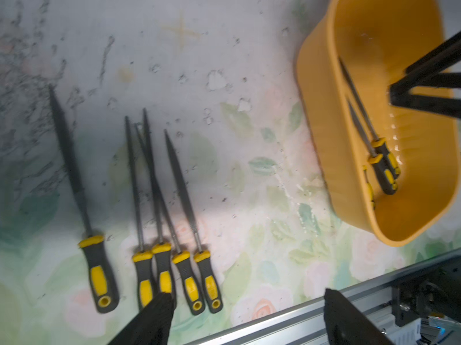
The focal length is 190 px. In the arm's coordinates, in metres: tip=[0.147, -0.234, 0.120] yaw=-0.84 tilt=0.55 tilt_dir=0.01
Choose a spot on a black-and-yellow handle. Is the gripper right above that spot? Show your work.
Black-and-yellow handle: at (101, 273)
Spot straight below the gripper: (208, 226)
Error right in the picture ≈ -0.089 m
Error up in the picture ≈ -0.025 m
Picture right, in the arm's axes = (cos(yaw), sin(yaw)) = (cos(-0.84), sin(-0.84)) = (0.667, -0.745)
Picture up, in the arm's axes = (-sin(yaw), cos(yaw)) = (0.745, 0.667)
Move = error right * picture right + error up * picture up = -0.089 * (0.667, -0.745) + (-0.025) * (0.745, 0.667) = (-0.078, 0.050) m
New position = tip + move = (0.147, -0.234) + (-0.078, 0.050) = (0.069, -0.184) m
Length of the move = sqrt((-0.078)^2 + 0.050^2) = 0.093 m
Lined up (within 0.02 m)? 0.093 >= 0.02, so no
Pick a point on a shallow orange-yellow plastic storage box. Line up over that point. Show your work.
Shallow orange-yellow plastic storage box: at (379, 33)
Spot straight below the gripper: (208, 226)
Error right in the picture ≈ 0.210 m
Error up in the picture ≈ 0.212 m
Picture right, in the arm's axes = (cos(yaw), sin(yaw)) = (cos(-0.84), sin(-0.84)) = (0.667, -0.745)
Picture up, in the arm's axes = (-sin(yaw), cos(yaw)) = (0.745, 0.667)
Move = error right * picture right + error up * picture up = 0.210 * (0.667, -0.745) + 0.212 * (0.745, 0.667) = (0.298, -0.015) m
New position = tip + move = (0.147, -0.234) + (0.298, -0.015) = (0.445, -0.249) m
Length of the move = sqrt(0.298^2 + (-0.015)^2) = 0.298 m
Lined up before the move (within 0.02 m)? 0.298 >= 0.02, so no
